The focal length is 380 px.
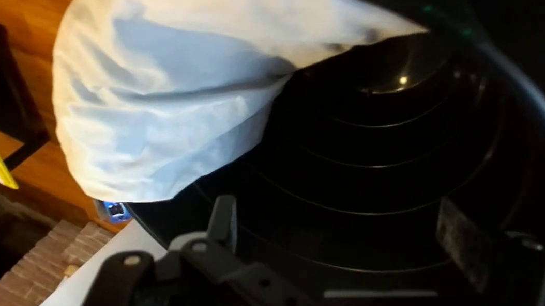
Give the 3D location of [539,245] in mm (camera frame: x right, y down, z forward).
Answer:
(80, 28, 114)

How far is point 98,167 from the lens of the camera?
23.9 cm

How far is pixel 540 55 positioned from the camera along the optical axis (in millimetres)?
360

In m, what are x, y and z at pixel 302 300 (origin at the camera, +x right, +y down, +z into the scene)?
(0.007, 0.034, 0.086)

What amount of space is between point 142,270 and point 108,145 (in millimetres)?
150

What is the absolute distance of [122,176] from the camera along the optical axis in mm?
248

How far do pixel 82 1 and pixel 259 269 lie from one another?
6.41 inches

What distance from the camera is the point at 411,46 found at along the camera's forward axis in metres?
0.409

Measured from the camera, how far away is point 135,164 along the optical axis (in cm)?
24.9

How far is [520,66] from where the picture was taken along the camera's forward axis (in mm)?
372

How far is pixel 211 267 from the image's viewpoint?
10.5cm

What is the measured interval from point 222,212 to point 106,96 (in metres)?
0.116

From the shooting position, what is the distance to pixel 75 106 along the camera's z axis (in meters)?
0.211

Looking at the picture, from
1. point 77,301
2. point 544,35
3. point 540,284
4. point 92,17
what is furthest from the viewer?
point 77,301

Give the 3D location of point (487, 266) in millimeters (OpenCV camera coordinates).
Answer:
(71, 38, 126)

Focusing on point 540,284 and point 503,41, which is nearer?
point 540,284

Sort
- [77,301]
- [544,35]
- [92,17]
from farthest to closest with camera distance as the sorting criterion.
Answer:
1. [77,301]
2. [544,35]
3. [92,17]

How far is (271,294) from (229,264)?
0.021 metres

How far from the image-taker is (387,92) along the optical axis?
444 millimetres

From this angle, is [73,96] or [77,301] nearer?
[73,96]

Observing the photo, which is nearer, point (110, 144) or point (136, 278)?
point (136, 278)

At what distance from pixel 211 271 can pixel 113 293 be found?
0.025 m
